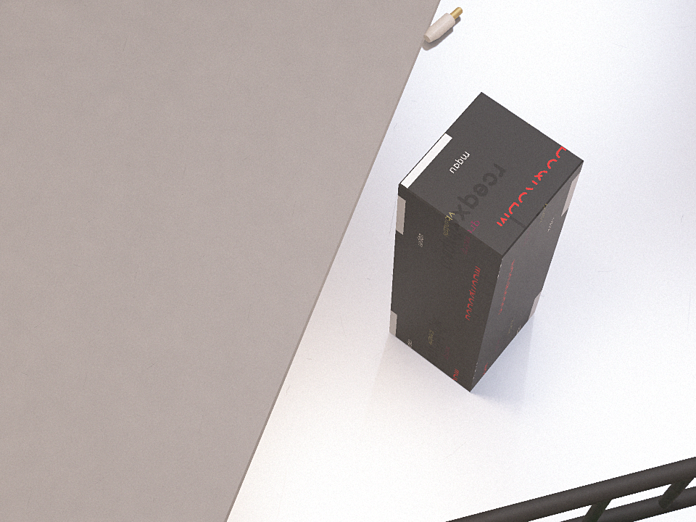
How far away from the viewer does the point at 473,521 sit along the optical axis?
70.1cm

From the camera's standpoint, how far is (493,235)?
64.8cm

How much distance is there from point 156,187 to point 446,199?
1179 millimetres

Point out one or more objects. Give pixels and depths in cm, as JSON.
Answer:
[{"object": "box", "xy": [477, 238], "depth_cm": 64.8}]

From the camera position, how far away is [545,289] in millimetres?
857

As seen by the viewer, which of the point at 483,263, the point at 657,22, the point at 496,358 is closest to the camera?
the point at 483,263

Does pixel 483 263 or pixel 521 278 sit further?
pixel 521 278

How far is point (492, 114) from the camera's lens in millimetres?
676

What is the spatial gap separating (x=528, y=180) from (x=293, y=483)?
256 millimetres

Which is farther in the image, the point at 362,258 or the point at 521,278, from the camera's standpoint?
the point at 362,258

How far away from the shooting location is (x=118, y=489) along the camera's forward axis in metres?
1.626

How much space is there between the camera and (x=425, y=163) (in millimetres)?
665

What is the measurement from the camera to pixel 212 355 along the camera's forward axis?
1.696 metres

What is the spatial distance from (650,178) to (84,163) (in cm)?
107.8

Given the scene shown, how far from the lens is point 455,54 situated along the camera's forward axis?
92.9 centimetres

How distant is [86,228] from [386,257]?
97.6 centimetres

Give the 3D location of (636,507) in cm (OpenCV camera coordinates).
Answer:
(16.9, 14.4, 78.6)

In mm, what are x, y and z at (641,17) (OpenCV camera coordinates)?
(206, -171, 941)
